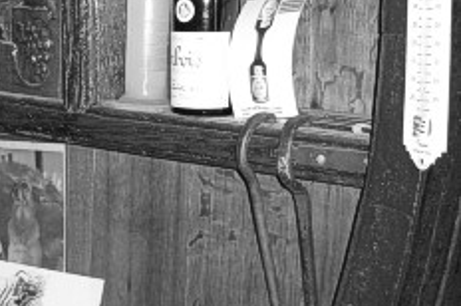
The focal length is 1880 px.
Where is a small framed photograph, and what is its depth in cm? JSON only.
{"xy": [20, 201], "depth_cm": 266.2}
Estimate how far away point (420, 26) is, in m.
1.989
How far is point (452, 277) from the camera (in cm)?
200.0
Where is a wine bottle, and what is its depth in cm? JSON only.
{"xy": [203, 10], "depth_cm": 236.0}
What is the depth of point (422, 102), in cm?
198.2
